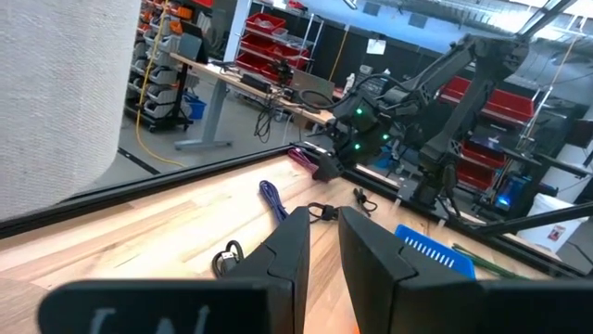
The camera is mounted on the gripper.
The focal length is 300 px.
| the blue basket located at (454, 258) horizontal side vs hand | right |
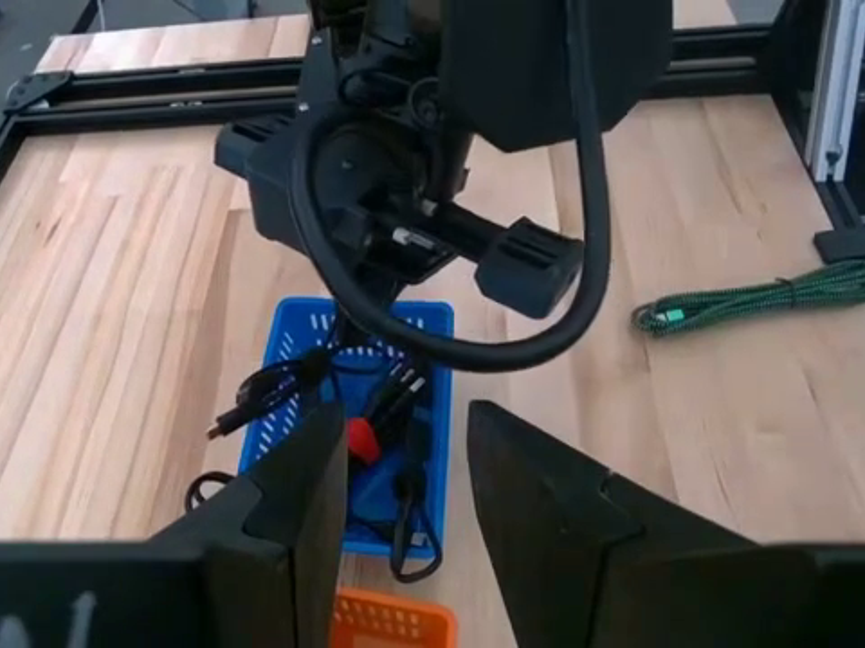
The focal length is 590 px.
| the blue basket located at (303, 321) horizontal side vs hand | left |
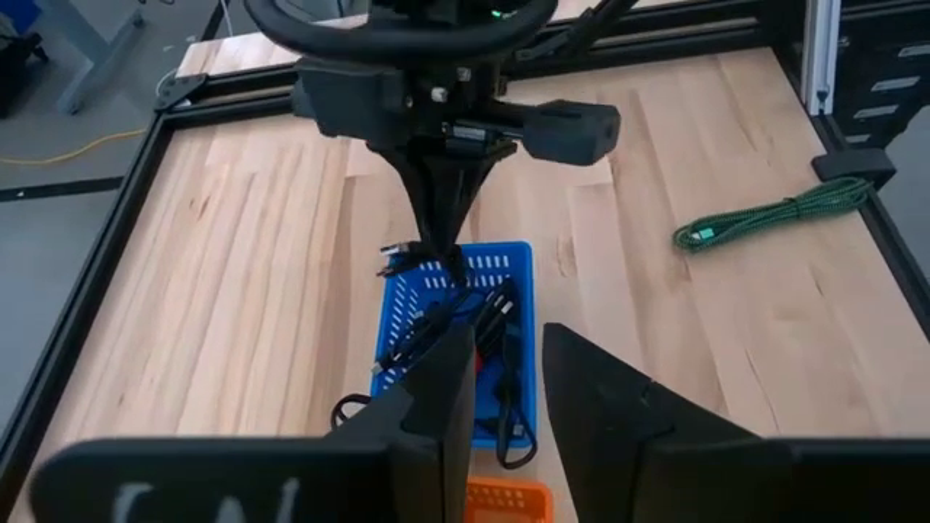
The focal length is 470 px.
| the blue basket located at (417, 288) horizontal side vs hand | left |
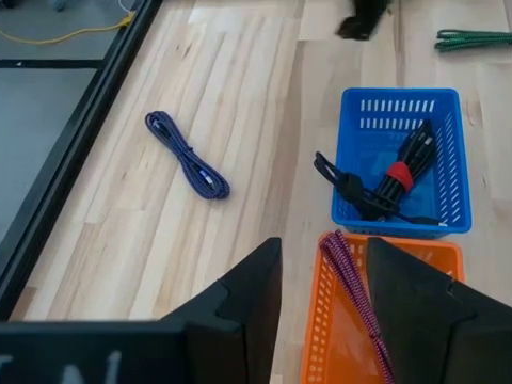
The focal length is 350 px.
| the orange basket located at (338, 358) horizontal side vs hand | right |
